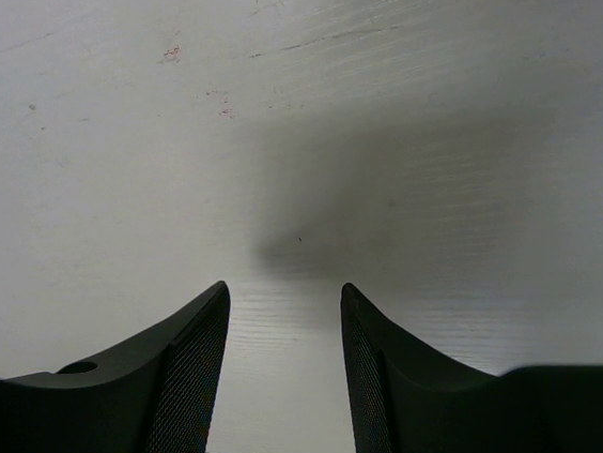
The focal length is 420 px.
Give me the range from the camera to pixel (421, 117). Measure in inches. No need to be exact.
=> Depth: 4 inches.
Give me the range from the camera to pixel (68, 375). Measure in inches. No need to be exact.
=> Depth: 3 inches.
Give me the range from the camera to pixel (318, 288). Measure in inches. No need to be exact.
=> Depth: 7 inches.
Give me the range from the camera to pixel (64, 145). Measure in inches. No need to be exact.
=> Depth: 6 inches.
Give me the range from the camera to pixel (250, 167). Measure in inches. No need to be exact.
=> Depth: 5 inches.
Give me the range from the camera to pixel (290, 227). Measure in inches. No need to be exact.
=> Depth: 6 inches.
